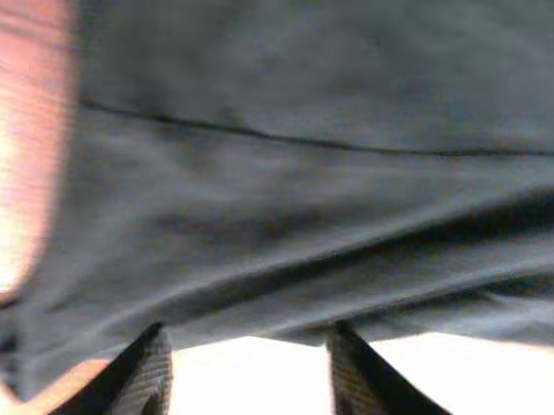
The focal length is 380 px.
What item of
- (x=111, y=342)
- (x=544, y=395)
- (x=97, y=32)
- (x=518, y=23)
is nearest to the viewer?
(x=97, y=32)

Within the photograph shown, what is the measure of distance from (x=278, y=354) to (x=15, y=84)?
152 millimetres

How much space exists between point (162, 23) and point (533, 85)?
0.119 meters

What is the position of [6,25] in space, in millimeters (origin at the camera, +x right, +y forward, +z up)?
(-70, 91, 47)

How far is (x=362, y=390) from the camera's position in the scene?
67mm

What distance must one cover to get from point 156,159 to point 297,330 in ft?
0.333

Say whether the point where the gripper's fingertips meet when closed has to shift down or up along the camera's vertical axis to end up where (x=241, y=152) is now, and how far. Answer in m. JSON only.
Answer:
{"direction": "up", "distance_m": 0.052}

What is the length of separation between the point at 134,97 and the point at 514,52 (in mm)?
118

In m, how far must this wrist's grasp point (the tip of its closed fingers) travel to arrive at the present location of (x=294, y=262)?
0.060

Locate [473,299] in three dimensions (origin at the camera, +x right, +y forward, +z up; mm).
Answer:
(93, 184, -44)

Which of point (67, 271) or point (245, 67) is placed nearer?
point (245, 67)

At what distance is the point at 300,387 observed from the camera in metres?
0.199

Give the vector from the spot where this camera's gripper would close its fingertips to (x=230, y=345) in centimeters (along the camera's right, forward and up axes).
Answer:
(-1.4, 7.6, -2.9)

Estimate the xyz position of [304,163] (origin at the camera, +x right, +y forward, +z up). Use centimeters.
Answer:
(0.9, 13.0, 1.5)

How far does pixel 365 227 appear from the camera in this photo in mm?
147

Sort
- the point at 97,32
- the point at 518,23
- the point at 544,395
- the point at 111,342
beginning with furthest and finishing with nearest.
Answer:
the point at 544,395 → the point at 111,342 → the point at 518,23 → the point at 97,32

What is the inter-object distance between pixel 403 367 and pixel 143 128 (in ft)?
0.587

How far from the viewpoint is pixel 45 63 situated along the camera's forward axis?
0.320 feet

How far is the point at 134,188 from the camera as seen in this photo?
0.407 feet

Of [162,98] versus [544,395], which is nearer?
[162,98]

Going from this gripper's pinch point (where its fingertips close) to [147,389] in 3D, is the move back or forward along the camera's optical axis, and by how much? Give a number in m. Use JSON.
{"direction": "back", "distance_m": 0.022}

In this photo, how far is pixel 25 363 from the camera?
0.507 ft

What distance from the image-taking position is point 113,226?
5.13 inches

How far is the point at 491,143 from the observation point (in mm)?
137

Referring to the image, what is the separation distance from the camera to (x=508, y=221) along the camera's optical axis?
15.9cm

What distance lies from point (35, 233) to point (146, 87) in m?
0.066

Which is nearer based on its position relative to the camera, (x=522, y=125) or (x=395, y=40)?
(x=395, y=40)
